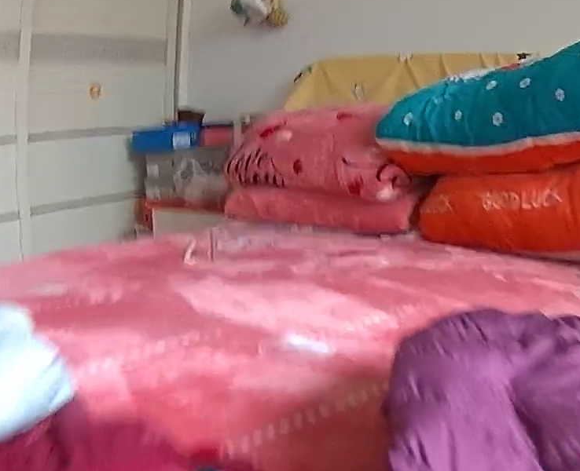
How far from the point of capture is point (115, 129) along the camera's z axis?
237.2 centimetres

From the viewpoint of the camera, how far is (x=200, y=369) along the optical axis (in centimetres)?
56.6

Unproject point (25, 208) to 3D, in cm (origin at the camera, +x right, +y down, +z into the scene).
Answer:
(-101.3, -13.7, 208.9)

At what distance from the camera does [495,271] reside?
3.246ft

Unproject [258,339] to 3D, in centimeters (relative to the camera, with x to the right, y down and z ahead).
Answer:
(-3.7, 11.5, 65.1)

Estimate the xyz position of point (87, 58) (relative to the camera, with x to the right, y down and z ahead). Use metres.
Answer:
(-0.838, -0.735, 2.229)

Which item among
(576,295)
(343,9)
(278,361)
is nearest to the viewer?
(278,361)

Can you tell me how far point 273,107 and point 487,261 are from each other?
134.4cm

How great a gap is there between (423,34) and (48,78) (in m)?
1.393

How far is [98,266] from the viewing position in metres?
1.107

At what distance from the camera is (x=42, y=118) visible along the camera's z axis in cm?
211.1

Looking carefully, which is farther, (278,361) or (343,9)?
(343,9)

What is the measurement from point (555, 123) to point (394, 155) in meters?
0.401

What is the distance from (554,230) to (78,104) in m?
1.885

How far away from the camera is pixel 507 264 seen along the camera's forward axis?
103.0 cm

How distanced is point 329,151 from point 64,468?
1206 mm

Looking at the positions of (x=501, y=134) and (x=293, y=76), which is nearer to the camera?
(x=501, y=134)

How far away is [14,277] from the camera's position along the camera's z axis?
3.354 ft

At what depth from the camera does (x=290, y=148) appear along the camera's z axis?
149.7 cm

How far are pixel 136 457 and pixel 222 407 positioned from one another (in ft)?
0.691

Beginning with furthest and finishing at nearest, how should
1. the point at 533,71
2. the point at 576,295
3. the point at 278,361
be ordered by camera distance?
1. the point at 533,71
2. the point at 576,295
3. the point at 278,361

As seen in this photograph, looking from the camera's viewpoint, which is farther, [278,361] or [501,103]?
[501,103]

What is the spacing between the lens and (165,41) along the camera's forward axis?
2.495 metres
